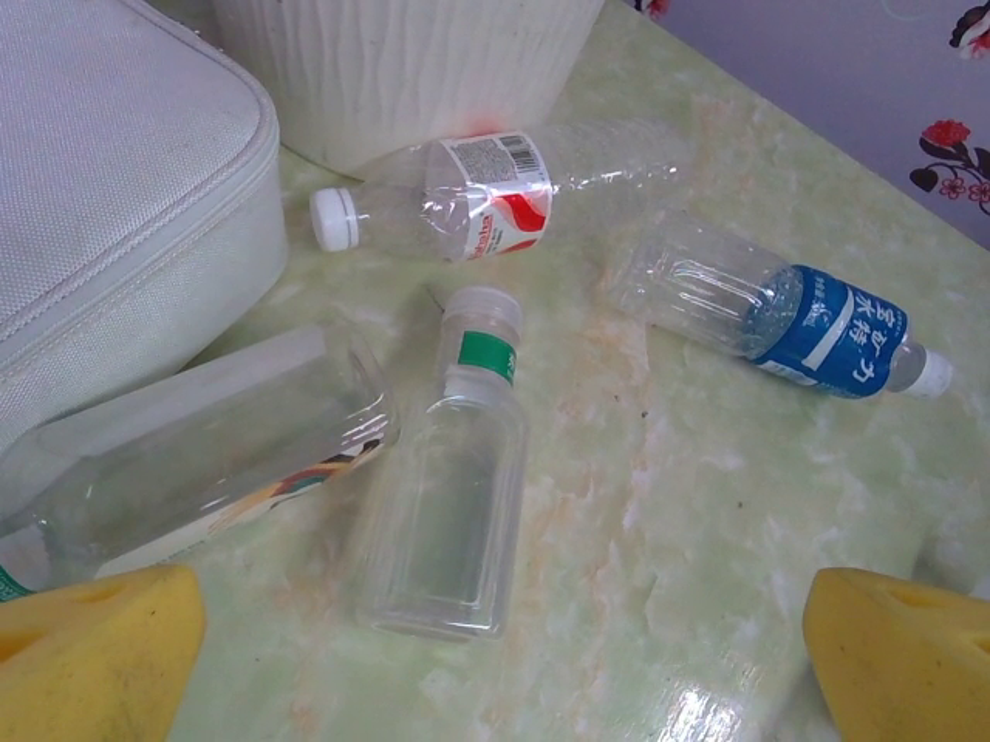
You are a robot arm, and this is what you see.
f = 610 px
If tape were laid horizontally from the left edge of the picture, which would it reach using less tape, the red-label bottle seen at x=489, y=194 or the blue-label bottle seen at x=828, y=333?
The red-label bottle
Which of the red-label bottle seen at x=489, y=194 or the blue-label bottle seen at x=828, y=333 does not have the other one to its right, from the camera's view?
The blue-label bottle
